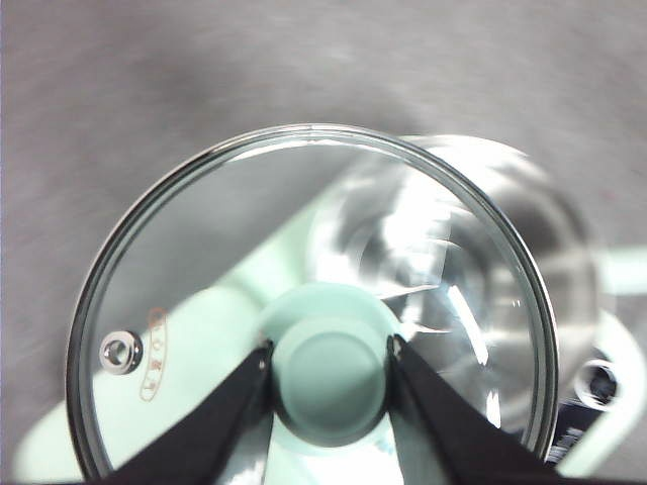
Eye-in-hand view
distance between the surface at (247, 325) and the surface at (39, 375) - 25.2 cm
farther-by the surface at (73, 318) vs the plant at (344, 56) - not found
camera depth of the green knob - 10.4 cm
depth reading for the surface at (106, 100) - 38.7 cm
